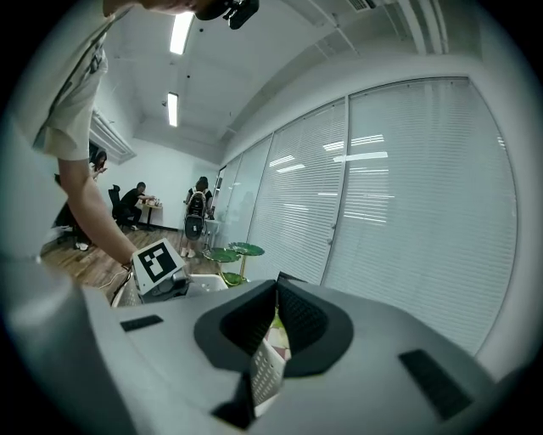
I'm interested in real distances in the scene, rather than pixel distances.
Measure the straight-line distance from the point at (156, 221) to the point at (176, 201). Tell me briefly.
Somewhere around 2.8 feet.
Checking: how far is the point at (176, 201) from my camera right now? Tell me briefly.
About 10.8 feet from the camera.
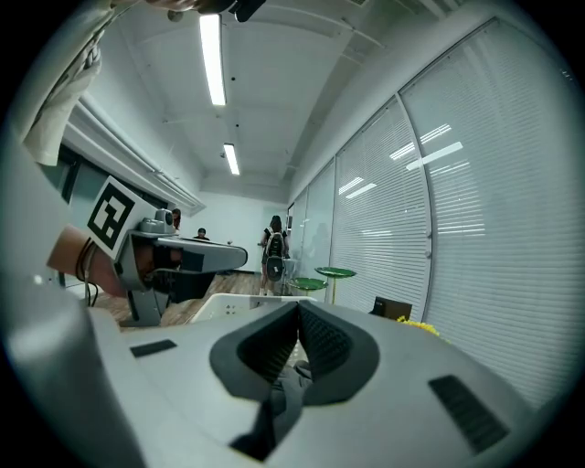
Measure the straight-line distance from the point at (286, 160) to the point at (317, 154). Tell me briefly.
Somewhere around 4.1 feet.
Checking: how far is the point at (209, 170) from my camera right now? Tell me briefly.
About 13.0 feet from the camera.
